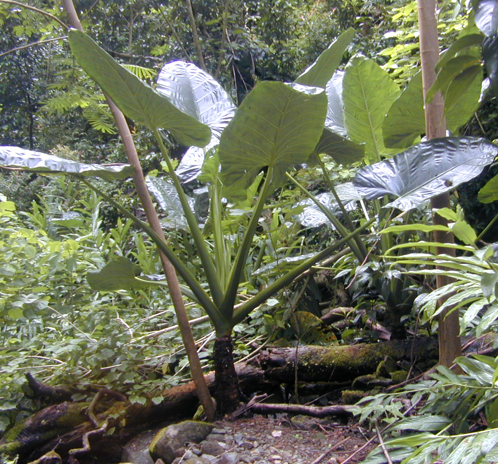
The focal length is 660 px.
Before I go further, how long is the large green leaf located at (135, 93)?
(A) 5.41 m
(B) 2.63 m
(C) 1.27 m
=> (C)
